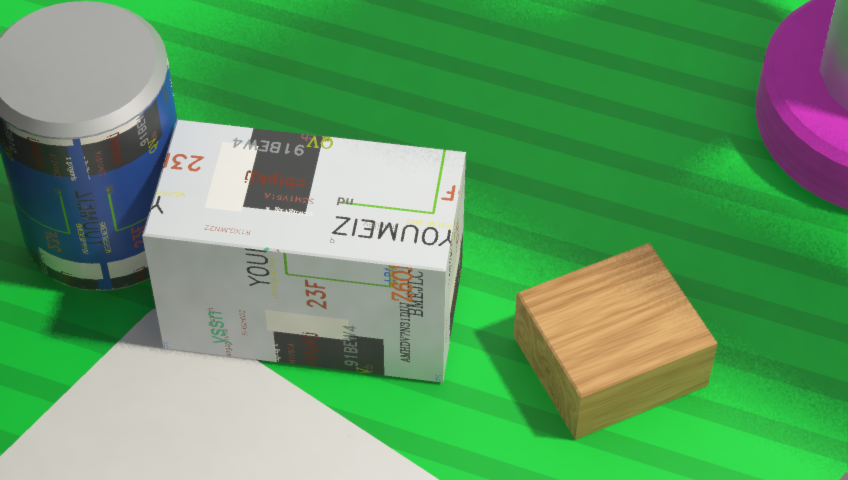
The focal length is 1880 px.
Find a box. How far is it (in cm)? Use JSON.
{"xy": [307, 249], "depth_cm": 72.8}
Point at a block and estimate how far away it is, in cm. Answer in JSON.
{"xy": [613, 340], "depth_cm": 76.1}
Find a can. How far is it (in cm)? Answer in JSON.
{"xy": [85, 138], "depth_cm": 73.1}
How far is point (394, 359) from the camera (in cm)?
77.7
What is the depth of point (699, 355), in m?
0.762
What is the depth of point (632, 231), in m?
0.837
